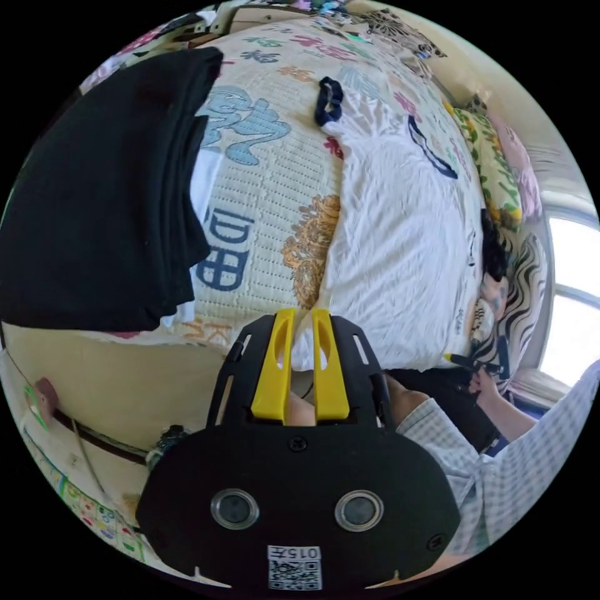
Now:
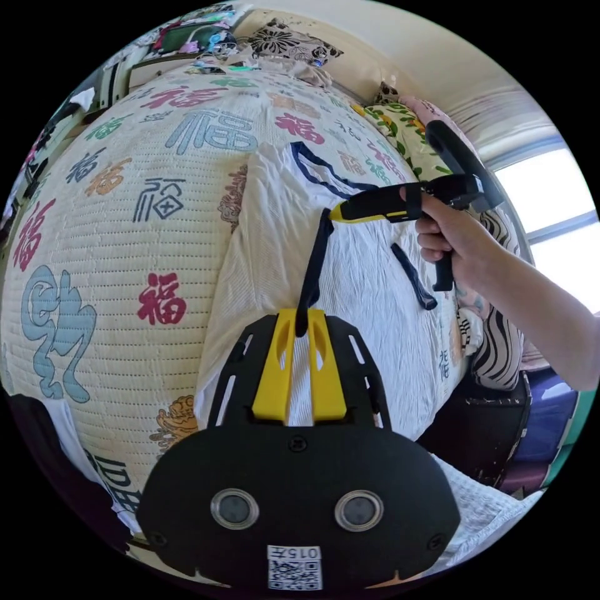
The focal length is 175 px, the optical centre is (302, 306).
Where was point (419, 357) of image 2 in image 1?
[448, 289]
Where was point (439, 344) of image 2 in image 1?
[461, 298]
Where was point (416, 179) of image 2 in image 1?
[479, 184]
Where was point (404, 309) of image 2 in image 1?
[448, 246]
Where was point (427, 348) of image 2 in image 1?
[454, 290]
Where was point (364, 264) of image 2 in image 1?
[433, 200]
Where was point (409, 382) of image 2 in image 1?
[439, 299]
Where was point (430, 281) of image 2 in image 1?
[467, 250]
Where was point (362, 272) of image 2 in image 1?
[431, 203]
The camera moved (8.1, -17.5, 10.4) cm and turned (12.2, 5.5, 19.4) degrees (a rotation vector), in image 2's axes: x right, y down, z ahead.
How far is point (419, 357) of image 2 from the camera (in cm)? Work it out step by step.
Match in image 1: (448, 289)
Lens distortion: too large to triangulate
Depth by eye ≈ 28.6 cm
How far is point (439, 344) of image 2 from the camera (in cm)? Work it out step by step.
Match in image 1: (461, 298)
Lens distortion: too large to triangulate
Depth by eye ≈ 34.4 cm
